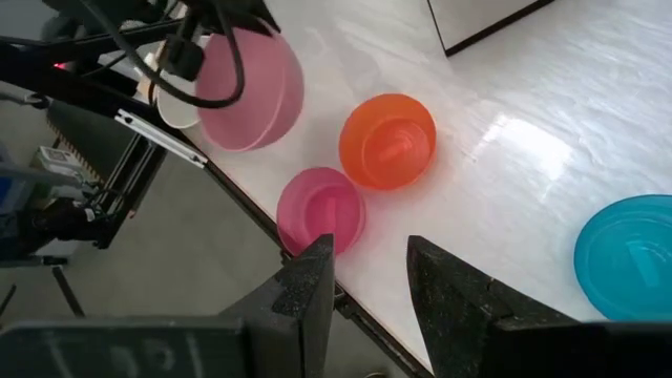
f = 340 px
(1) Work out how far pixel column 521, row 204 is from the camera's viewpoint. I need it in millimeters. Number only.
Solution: 370
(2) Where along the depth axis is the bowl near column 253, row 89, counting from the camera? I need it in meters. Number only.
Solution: 0.42
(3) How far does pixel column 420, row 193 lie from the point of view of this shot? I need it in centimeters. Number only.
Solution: 42
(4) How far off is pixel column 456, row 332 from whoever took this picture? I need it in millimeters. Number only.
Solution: 43
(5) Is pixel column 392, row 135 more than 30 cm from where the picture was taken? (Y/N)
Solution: Y.
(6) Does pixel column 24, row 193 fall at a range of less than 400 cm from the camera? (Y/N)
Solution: Y.
